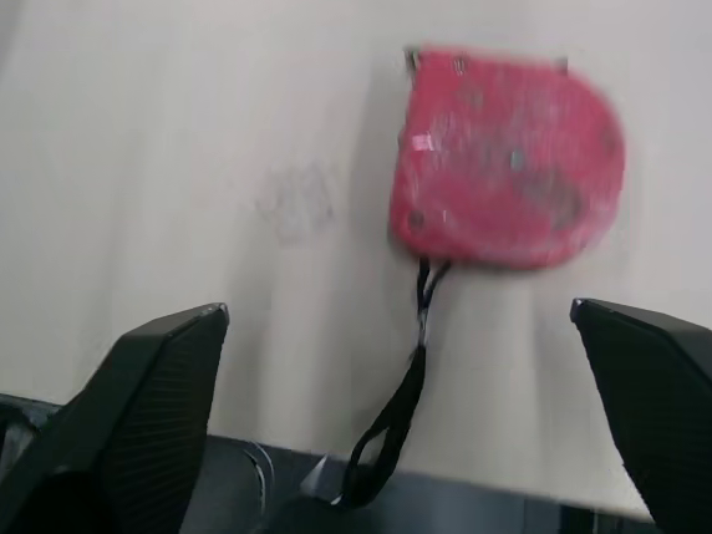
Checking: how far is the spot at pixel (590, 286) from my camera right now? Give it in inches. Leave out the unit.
5.1
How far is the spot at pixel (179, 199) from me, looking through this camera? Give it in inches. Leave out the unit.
6.1
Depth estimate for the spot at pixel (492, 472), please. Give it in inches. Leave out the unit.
4.9
